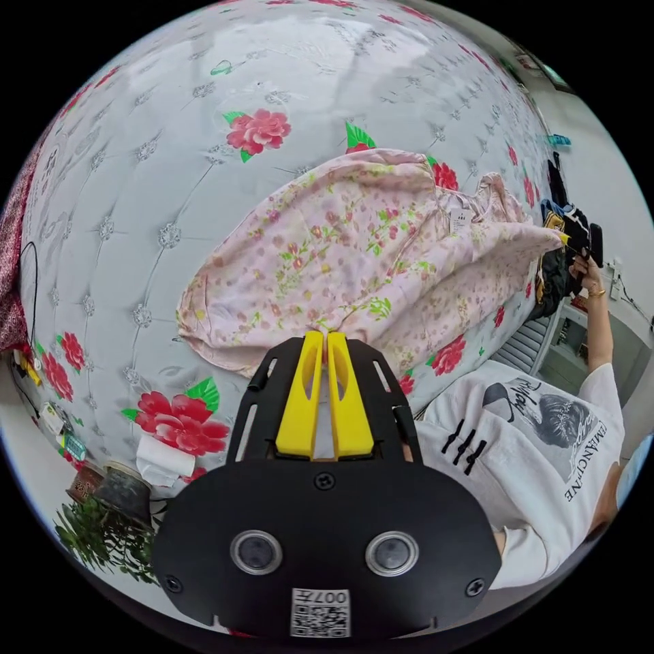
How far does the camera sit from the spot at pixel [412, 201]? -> Seen from the camera, the spot at pixel [412, 201] lies at a depth of 242 mm.
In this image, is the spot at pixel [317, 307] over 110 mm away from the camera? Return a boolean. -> true
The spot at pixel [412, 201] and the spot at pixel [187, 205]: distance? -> The straight-line distance between the spot at pixel [412, 201] and the spot at pixel [187, 205] is 313 mm.
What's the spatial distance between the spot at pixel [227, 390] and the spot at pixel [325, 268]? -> As the crow flies, the spot at pixel [227, 390] to the spot at pixel [325, 268] is 233 mm.
